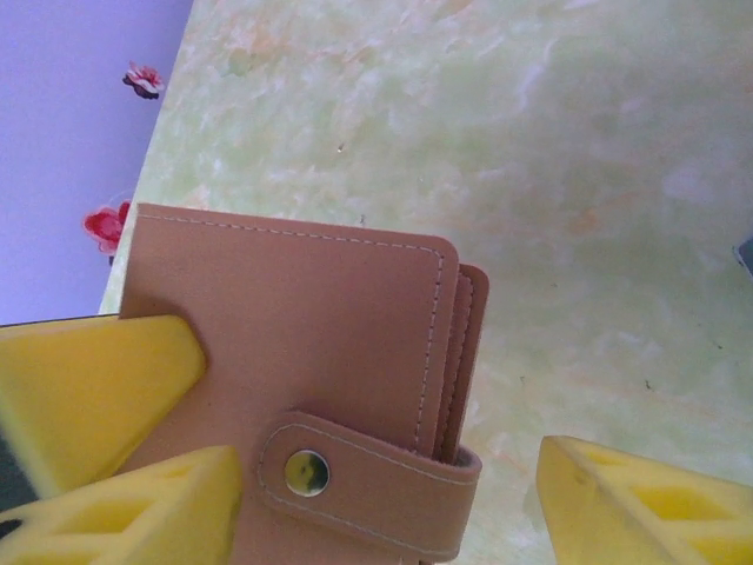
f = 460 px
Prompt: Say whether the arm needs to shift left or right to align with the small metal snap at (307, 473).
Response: left

